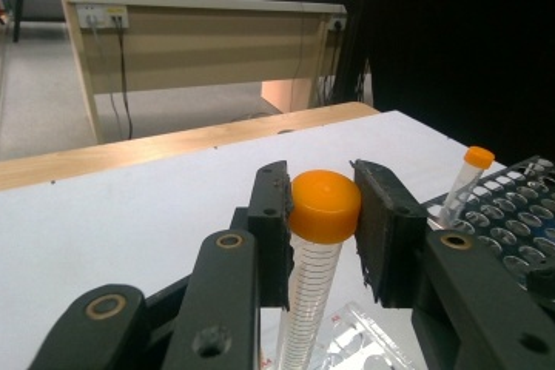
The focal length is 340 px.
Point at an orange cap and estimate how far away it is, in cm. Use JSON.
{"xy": [326, 195], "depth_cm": 9.0}
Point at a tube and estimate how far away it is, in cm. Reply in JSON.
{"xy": [324, 215], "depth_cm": 8.8}
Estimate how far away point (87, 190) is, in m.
0.37
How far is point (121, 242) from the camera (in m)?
0.31
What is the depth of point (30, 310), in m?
0.25
